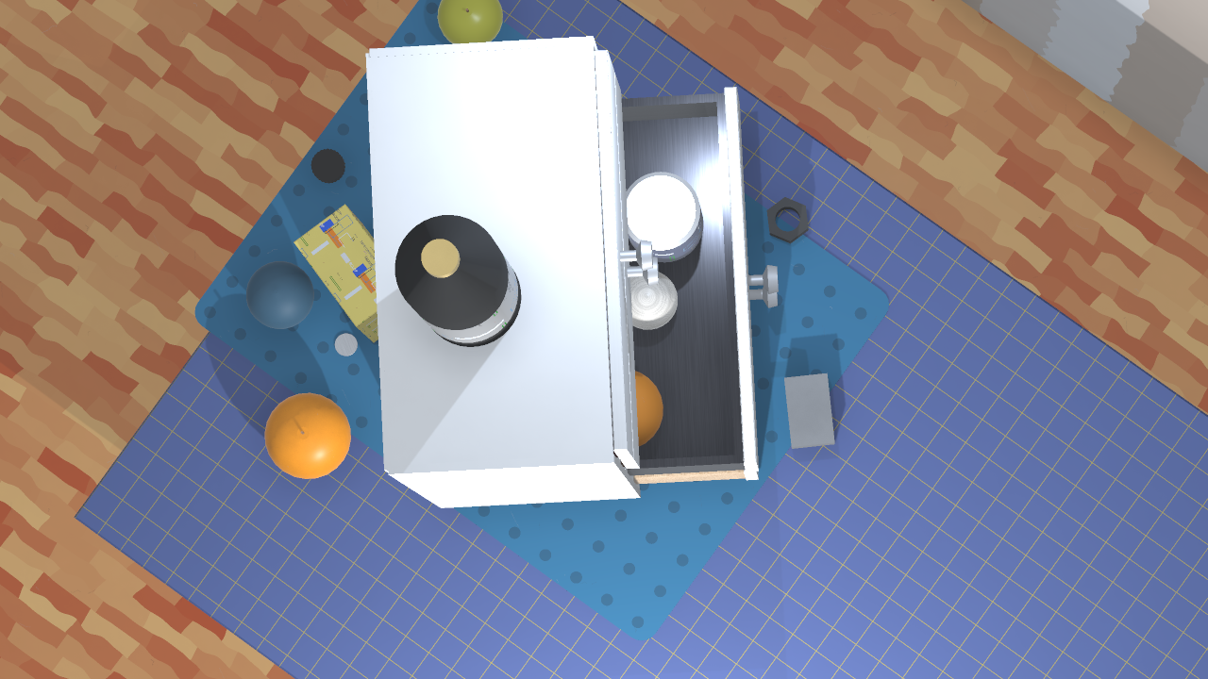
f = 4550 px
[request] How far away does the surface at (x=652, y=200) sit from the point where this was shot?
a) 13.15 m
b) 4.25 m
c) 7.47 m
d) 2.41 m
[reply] b)
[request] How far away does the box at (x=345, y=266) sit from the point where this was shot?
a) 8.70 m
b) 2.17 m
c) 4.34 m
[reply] c)
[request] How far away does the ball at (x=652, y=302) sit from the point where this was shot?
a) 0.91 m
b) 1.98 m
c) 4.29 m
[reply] c)
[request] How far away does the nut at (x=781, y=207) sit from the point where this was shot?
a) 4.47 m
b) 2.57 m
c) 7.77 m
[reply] a)
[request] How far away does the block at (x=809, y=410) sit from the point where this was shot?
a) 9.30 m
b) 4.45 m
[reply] b)
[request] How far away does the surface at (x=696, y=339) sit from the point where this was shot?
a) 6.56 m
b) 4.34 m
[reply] b)
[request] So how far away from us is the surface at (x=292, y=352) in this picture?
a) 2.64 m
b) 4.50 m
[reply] b)
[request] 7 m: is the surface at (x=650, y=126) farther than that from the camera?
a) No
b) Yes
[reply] a)
